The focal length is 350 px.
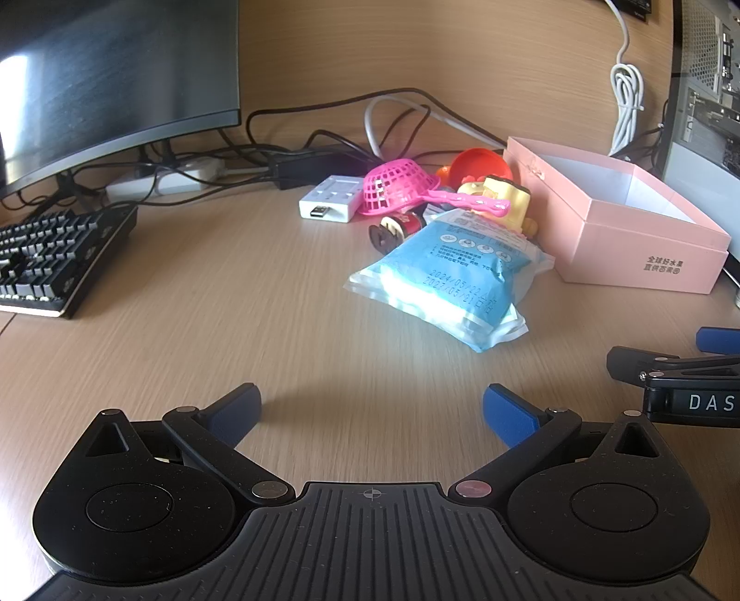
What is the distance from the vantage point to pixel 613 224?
204 mm

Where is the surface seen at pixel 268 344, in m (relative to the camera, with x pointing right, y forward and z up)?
(-0.059, 0.184, -0.020)

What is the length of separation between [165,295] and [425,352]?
0.602ft

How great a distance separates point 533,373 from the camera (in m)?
0.17

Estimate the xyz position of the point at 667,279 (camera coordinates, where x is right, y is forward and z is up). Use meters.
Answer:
(0.255, 0.223, 0.025)

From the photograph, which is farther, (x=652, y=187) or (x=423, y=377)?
(x=652, y=187)

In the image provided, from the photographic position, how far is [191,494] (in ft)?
0.18

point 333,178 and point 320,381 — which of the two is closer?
point 320,381

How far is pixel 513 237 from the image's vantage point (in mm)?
188

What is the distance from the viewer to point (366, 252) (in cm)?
25.6

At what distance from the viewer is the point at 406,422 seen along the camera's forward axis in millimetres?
148

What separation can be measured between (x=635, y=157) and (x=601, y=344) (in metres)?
0.37

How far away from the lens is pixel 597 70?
0.31 metres

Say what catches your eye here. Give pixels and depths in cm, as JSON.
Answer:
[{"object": "blue-and-white plastic pouch", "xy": [444, 278], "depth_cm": 15.7}]

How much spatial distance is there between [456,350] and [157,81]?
36.4 cm

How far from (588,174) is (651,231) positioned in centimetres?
17.8

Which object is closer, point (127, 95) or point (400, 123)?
point (127, 95)

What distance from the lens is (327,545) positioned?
4.6 centimetres
